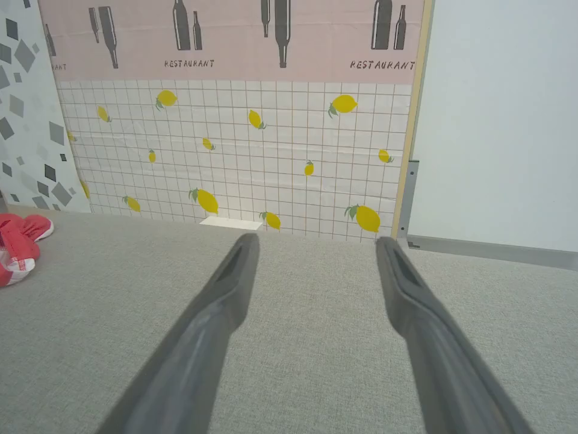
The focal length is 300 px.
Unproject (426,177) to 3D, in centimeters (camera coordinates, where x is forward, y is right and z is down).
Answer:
(98.7, 47.0, -13.4)

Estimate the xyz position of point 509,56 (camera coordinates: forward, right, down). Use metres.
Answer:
(0.795, 0.628, -0.459)

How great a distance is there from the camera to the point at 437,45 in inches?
32.93

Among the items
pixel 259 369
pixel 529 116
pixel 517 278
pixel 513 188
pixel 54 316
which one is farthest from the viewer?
pixel 513 188

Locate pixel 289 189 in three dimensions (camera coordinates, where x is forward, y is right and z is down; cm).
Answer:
(100.0, 0.3, -9.1)

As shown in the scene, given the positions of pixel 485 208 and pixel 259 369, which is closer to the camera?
pixel 259 369

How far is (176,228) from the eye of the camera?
20.83 inches

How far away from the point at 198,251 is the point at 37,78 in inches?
46.30

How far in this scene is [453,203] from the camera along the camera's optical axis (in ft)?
3.27

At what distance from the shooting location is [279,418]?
0.721ft

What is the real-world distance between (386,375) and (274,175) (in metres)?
0.81

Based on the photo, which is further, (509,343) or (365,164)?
(365,164)

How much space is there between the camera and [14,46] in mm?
1083

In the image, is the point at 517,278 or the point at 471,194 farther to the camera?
the point at 471,194

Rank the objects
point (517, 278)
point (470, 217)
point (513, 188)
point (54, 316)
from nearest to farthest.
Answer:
point (54, 316) → point (517, 278) → point (513, 188) → point (470, 217)

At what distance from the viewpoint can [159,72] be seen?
971 millimetres

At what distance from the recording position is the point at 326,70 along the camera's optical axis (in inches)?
32.79

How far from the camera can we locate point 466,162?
0.93 metres

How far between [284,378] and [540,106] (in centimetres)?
104.5

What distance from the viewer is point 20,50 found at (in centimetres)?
108.6

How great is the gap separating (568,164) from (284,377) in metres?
1.10

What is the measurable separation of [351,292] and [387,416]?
0.480 ft

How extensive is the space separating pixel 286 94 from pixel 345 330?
76.5 cm
